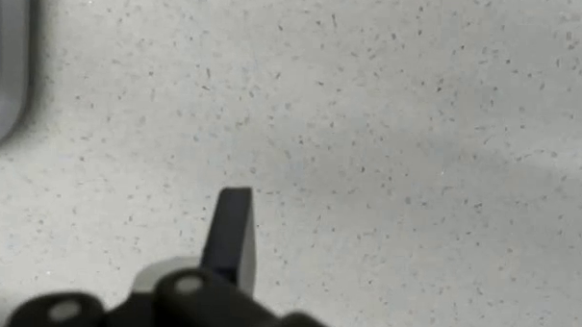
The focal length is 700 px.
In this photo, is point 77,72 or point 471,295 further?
point 471,295

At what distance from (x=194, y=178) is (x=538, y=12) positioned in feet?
0.653

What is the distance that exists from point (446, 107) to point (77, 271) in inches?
9.76

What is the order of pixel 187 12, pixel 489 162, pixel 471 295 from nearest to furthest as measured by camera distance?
1. pixel 187 12
2. pixel 489 162
3. pixel 471 295

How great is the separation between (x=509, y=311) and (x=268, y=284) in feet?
0.474

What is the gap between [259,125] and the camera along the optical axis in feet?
1.211

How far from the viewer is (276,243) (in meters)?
0.412

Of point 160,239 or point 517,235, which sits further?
point 160,239

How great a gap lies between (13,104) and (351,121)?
0.173m

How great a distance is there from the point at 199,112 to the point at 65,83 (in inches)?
2.81

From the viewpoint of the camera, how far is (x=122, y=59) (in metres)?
0.358

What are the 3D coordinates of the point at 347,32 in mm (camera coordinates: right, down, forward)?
(27, -63, 335)

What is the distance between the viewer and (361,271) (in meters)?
0.415

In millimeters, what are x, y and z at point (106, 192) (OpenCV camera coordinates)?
(-105, 16, 406)

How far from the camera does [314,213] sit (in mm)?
396

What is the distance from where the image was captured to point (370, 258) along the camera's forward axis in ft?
1.342

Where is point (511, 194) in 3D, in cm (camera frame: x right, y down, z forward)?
(11.8, 1.7, 37.4)

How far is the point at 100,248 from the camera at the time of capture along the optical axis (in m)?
0.429

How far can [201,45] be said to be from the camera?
348 millimetres

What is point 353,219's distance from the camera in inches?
15.58

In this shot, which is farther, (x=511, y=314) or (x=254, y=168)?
(x=511, y=314)

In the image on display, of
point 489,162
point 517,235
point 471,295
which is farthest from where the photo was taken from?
point 471,295

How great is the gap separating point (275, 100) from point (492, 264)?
0.158 metres
